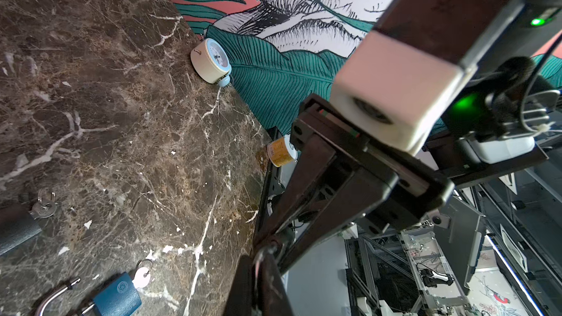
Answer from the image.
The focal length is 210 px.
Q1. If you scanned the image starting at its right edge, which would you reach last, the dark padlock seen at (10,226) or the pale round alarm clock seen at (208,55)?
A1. the dark padlock

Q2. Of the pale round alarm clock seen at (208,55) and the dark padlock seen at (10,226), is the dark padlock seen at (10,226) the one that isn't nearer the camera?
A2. no

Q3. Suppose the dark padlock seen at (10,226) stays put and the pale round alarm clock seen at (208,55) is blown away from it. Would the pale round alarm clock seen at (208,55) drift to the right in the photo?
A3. yes

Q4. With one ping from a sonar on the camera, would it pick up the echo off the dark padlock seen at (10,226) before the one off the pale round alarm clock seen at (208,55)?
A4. yes

